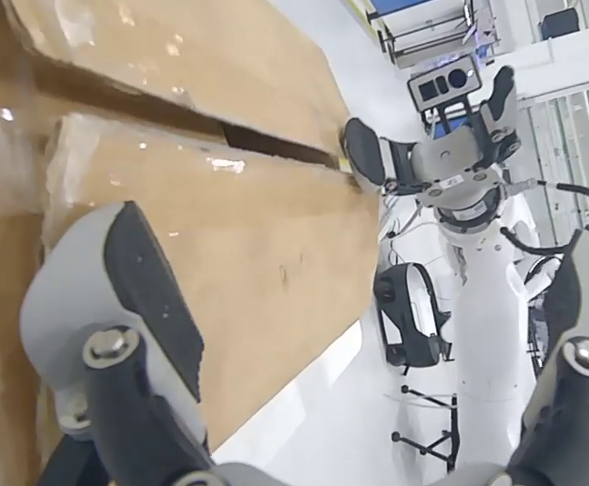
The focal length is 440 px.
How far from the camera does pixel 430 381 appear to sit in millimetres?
3298

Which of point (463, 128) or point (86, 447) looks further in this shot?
point (463, 128)

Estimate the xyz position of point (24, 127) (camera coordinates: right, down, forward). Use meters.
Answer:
(-0.078, -0.033, 0.132)

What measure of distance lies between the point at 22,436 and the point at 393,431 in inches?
115.92

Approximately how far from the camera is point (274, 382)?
0.233 metres

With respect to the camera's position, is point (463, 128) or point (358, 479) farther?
point (358, 479)

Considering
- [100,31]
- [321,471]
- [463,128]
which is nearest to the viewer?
[100,31]

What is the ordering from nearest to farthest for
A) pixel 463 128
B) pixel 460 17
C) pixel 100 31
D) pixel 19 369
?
pixel 19 369 < pixel 100 31 < pixel 463 128 < pixel 460 17

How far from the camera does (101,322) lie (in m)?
0.094

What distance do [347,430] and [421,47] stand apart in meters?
4.902

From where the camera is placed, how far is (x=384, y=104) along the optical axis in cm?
463.8

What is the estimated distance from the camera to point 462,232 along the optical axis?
0.406 metres

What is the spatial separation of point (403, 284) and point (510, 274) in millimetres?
2437

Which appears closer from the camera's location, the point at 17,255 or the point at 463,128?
the point at 17,255

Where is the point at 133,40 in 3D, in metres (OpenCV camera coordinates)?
(-0.058, -0.073, 0.159)

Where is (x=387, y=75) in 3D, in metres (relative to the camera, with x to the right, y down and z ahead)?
(1.099, -2.009, 4.986)

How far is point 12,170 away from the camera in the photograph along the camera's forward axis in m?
0.128

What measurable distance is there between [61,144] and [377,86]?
4.739 m

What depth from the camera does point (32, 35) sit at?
0.124 m

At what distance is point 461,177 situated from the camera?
34.0 centimetres

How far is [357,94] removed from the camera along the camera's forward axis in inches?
145.82

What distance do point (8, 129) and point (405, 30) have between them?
567.5cm

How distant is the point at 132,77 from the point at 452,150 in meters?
0.259
